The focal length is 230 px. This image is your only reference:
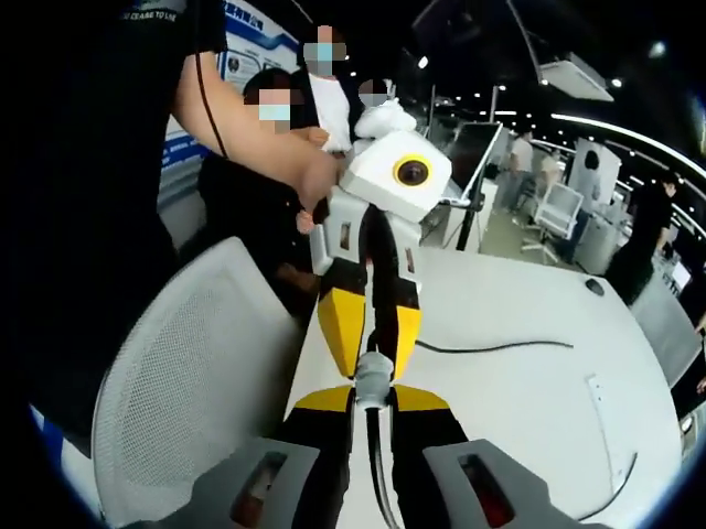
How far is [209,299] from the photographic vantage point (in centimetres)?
27.3

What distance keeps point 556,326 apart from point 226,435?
0.679 meters

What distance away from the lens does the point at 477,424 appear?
25.1cm

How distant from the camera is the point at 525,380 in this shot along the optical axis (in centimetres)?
30.5

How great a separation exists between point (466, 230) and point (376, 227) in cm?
68.3

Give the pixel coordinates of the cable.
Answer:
(374, 457)

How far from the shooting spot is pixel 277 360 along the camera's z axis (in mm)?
354

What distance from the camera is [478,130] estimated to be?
1.729ft

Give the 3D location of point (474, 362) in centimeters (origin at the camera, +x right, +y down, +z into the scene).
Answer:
(18.7, 14.8, 34.2)

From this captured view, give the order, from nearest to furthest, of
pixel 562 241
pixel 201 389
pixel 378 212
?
pixel 378 212 < pixel 201 389 < pixel 562 241

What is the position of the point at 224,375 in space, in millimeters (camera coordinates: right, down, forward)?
(-193, 140, 260)

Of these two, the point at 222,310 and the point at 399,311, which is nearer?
the point at 399,311

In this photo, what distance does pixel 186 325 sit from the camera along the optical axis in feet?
0.751

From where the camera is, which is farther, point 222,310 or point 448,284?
point 448,284

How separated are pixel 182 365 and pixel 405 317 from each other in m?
0.268

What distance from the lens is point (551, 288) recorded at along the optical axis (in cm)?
53.5

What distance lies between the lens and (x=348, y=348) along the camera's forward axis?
0.119 meters

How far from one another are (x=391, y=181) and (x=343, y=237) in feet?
0.165
